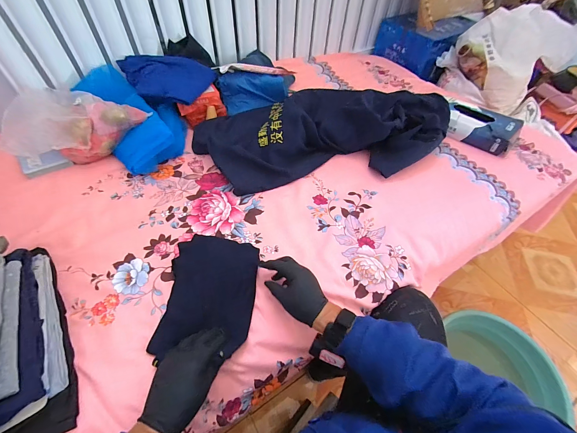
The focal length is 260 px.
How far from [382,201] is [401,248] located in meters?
0.124

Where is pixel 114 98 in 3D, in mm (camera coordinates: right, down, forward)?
(-498, -338, 755)

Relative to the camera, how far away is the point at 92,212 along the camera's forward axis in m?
0.590

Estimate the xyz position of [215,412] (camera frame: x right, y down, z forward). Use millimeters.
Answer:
(-114, 304, 410)

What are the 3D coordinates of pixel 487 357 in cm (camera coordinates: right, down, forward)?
(63.0, 44.5, 83.7)

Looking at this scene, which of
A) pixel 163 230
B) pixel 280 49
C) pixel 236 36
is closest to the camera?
pixel 163 230

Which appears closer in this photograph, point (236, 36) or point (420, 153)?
point (420, 153)

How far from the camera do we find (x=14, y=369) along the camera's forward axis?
13.92 inches

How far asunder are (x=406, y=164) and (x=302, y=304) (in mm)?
459

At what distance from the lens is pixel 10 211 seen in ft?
1.903

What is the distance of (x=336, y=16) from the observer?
1066 mm

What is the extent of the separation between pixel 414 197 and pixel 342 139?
23.3 cm

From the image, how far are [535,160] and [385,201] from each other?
18.42 inches

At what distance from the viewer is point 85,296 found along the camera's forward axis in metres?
0.461

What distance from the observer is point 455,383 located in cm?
29.0

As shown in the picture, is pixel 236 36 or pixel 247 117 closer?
pixel 247 117

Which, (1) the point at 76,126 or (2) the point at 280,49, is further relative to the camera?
(2) the point at 280,49

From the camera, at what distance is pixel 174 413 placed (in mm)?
327

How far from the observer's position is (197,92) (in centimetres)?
76.1

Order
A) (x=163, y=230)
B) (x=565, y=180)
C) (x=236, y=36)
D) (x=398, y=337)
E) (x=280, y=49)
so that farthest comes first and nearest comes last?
(x=280, y=49) → (x=236, y=36) → (x=565, y=180) → (x=163, y=230) → (x=398, y=337)

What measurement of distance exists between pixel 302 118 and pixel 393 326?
0.505m

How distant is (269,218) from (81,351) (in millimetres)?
388

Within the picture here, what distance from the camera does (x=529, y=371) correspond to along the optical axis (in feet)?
2.475
